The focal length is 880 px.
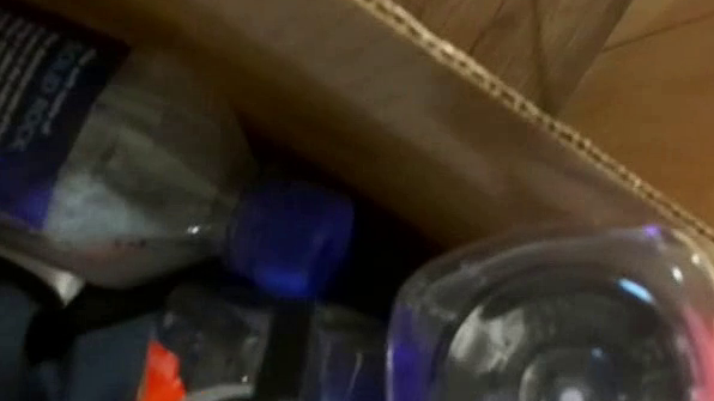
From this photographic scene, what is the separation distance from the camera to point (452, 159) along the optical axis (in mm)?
194

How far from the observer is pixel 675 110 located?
99.4 centimetres

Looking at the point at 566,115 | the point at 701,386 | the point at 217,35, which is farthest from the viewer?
the point at 566,115

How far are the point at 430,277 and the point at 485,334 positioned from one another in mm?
15

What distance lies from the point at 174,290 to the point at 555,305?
11.7 cm

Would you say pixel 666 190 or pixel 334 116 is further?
pixel 666 190

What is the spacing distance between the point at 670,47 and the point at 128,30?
3.349 feet

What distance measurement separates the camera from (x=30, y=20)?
221mm

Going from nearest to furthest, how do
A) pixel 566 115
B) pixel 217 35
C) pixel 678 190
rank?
pixel 217 35 < pixel 678 190 < pixel 566 115

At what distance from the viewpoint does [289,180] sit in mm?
225

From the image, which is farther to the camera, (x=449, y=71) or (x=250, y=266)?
(x=250, y=266)

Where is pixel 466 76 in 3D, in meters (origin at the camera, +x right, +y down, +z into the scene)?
(0.018, -0.021, 0.147)

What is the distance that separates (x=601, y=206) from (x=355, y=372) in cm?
7.8

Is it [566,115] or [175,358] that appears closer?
[175,358]

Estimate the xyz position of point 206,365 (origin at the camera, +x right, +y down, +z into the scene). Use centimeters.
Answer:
(-3.6, 4.0, 21.3)

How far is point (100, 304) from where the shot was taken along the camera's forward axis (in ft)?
0.826

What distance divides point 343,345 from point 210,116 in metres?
0.066

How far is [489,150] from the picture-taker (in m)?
0.174

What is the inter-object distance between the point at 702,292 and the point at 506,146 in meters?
0.045

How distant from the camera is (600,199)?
0.542 feet

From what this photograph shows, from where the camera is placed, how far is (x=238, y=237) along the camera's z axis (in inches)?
8.58

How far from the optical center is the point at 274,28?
0.573 feet

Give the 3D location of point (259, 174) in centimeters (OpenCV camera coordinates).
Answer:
(-2.5, -0.7, 22.7)
